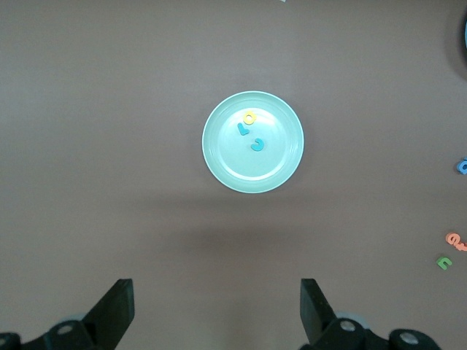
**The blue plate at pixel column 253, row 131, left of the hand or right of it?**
right

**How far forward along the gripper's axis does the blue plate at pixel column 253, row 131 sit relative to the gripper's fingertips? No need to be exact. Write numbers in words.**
four hundred nine millimetres

